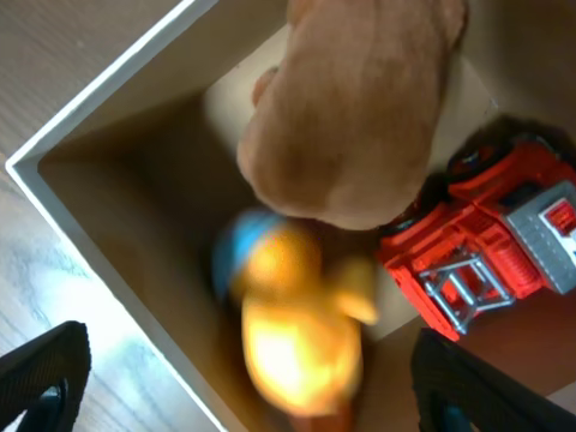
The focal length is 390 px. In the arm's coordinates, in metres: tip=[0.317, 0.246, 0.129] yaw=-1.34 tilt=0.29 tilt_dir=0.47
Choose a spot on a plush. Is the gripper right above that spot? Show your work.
Plush: pixel (335, 143)
Spot straight below the gripper: (260, 254)
Gap right in the picture ≈ 0.029 m
Gap up in the picture ≈ 0.053 m
Picture right, in the arm's axes = (cos(yaw), sin(yaw)) = (cos(-1.34), sin(-1.34)) = (0.229, -0.973)
Picture up, in the arm's axes = (-sin(yaw), cos(yaw)) = (0.973, 0.229)
Move = gap right × picture right + gap up × picture up = 0.029 × (0.229, -0.973) + 0.053 × (0.973, 0.229) = (0.058, -0.016) m
Goal = tip + move = (0.317, 0.246) + (0.058, -0.016) = (0.375, 0.230) m
Length of the move = √(0.058² + (-0.016)²) = 0.060 m
Lined up (within 0.02 m)? 0.060 ≥ 0.02, so no
